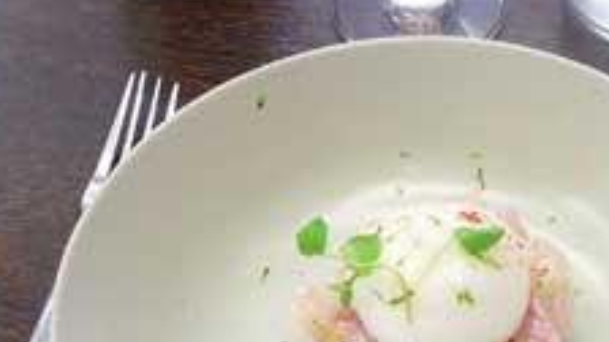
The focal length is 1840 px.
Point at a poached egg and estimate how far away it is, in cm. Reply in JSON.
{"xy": [444, 286], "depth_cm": 63.1}
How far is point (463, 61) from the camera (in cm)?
70.6
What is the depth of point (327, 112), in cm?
70.9
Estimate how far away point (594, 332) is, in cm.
66.3
